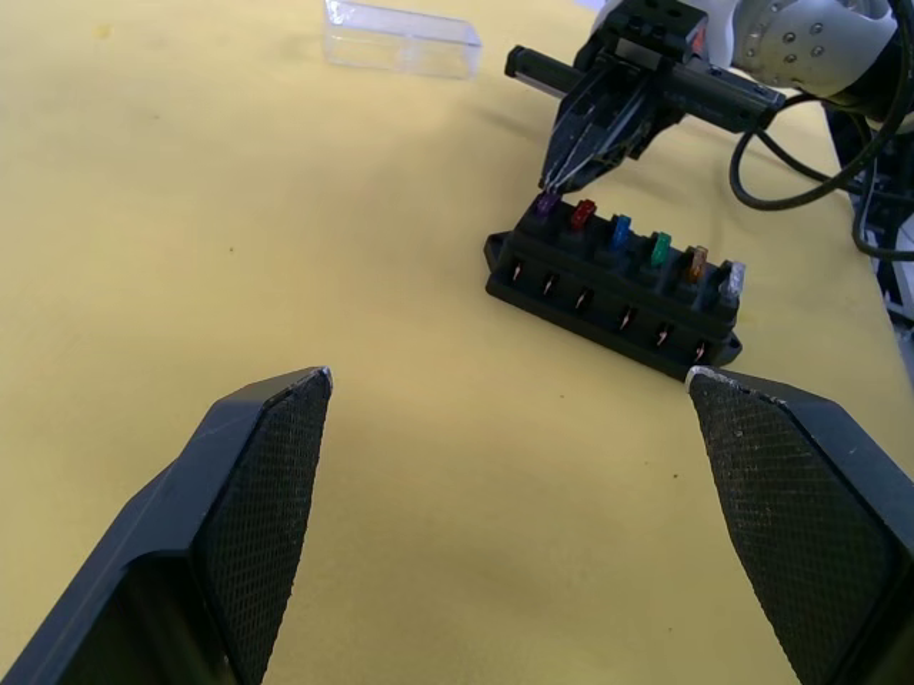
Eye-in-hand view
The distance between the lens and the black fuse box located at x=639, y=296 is 8.6 in.
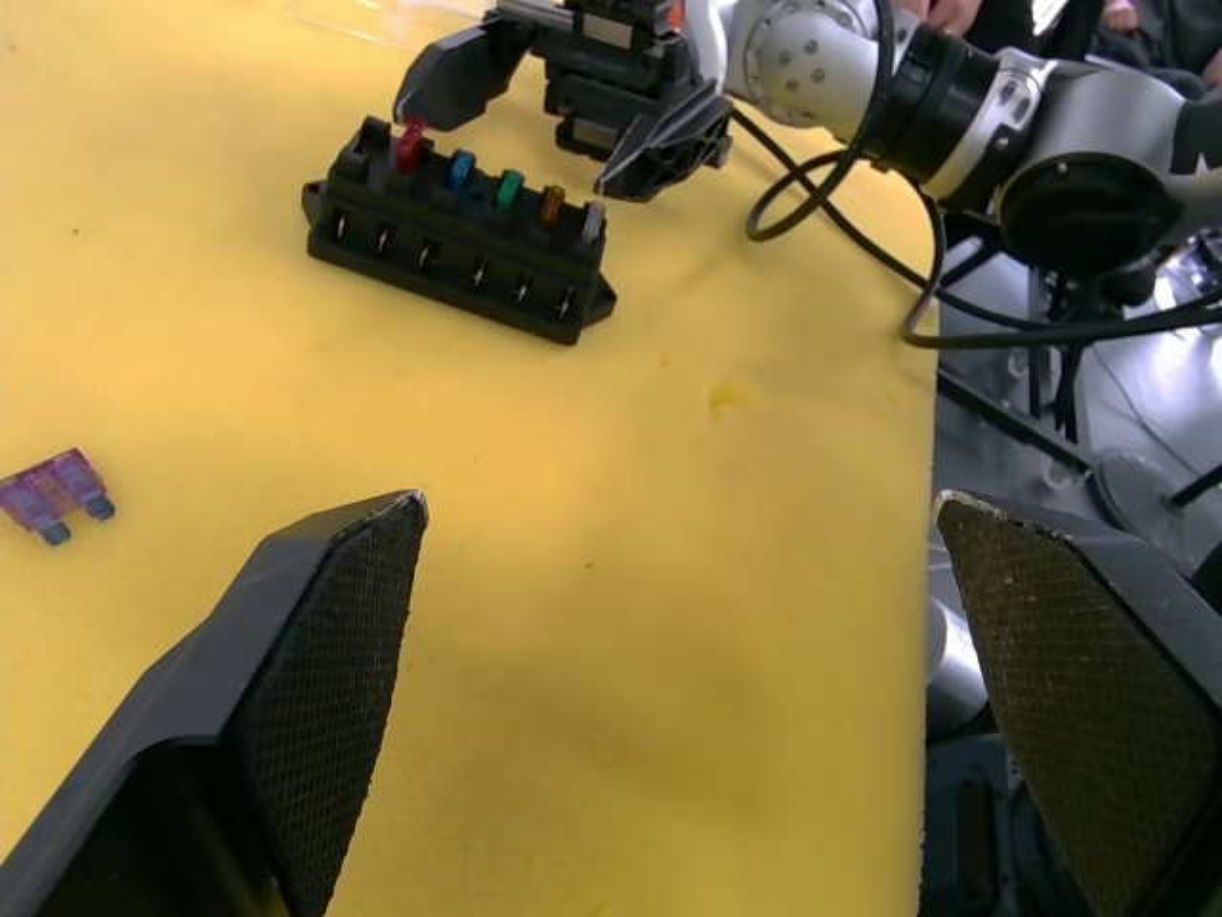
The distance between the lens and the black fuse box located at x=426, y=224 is 9.5 in.
